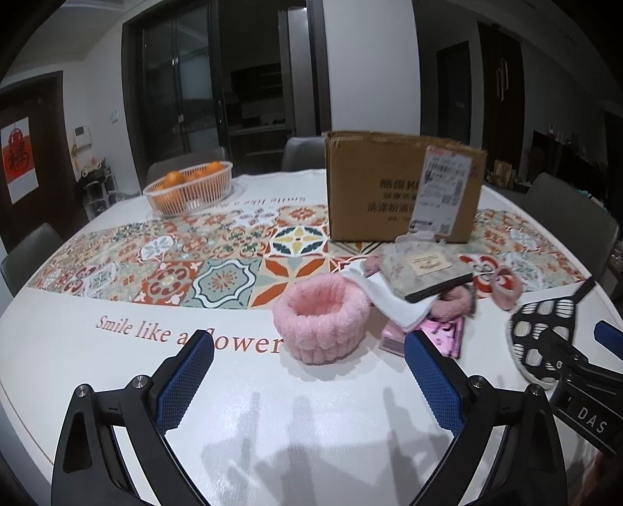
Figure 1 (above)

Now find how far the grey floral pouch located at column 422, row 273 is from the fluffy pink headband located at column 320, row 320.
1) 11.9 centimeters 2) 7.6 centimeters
1

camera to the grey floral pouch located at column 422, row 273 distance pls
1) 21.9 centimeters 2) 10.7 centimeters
1

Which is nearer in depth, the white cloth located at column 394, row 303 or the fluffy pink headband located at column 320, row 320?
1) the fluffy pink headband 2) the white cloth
1

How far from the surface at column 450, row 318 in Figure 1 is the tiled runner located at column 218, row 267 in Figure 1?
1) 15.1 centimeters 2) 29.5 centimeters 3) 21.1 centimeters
2

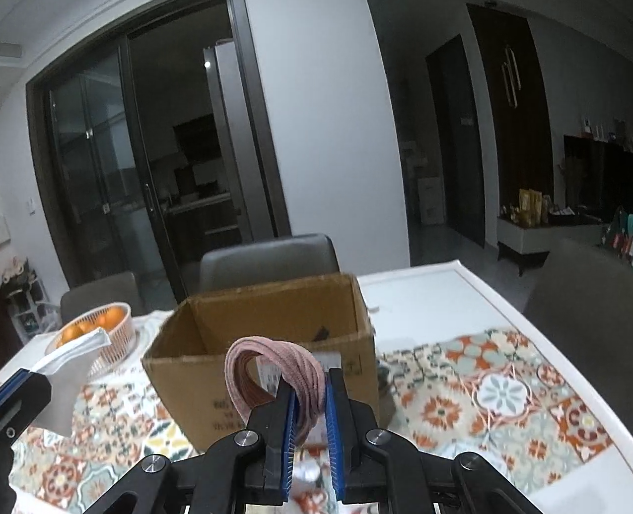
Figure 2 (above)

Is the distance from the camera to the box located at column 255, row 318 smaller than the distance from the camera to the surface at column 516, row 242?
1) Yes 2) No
1

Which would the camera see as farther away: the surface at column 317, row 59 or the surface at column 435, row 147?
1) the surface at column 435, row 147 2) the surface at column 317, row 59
1

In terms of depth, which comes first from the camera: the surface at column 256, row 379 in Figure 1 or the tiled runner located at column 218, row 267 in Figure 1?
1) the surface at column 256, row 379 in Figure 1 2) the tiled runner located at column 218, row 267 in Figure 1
1

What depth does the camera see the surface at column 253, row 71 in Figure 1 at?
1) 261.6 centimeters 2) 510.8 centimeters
1

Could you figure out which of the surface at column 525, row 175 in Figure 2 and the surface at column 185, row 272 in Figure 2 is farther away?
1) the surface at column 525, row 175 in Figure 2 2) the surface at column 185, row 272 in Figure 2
2

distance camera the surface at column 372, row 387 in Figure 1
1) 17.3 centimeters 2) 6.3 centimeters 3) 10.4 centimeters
1

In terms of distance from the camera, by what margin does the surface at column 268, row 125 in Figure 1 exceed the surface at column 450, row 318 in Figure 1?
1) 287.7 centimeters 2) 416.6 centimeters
1

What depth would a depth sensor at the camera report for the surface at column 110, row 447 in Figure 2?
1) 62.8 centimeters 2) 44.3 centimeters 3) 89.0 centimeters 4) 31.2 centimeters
4

